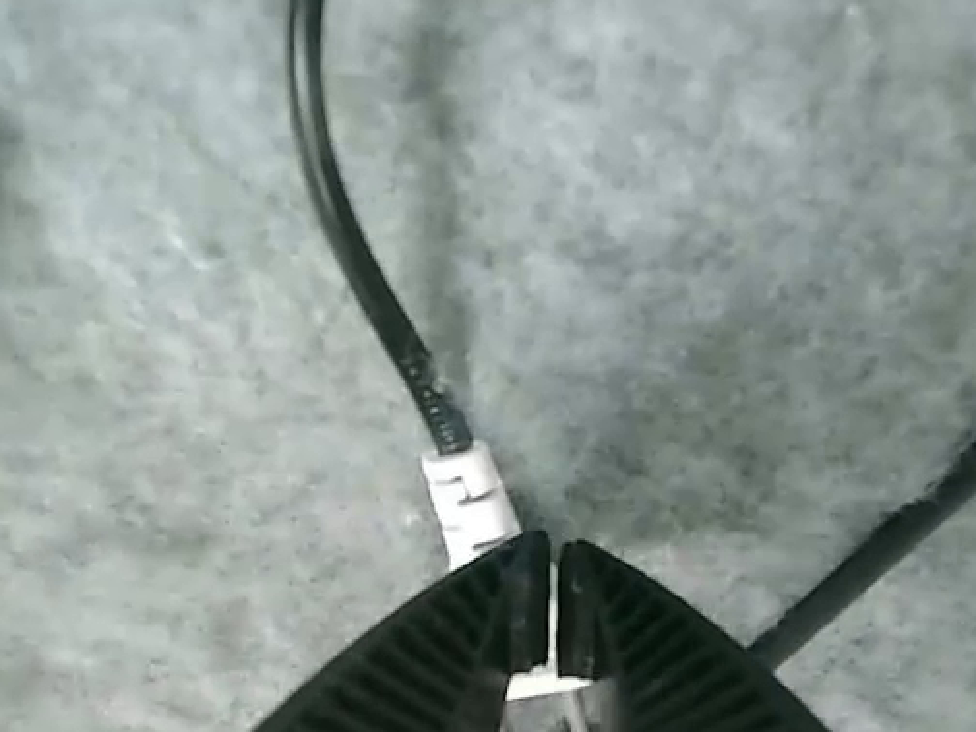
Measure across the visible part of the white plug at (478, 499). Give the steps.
Actual size ≈ 1.0 cm
Opposite edges: (437, 512), (503, 492)
Size in pixels = √((503 − 437)² + (512 − 492)²) = 69 px
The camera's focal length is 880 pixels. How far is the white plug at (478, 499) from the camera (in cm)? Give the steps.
Depth = focal length × actual size / size in pixels = 880 × 1.0 / 69 = 12.8 cm
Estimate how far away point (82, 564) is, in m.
0.144
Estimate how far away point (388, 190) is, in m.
0.115
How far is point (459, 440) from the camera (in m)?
0.128
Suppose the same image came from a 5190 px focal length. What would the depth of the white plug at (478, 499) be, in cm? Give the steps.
Depth = focal length × actual size / size in pixels = 5190 × 1.0 / 69 = 75.2 cm
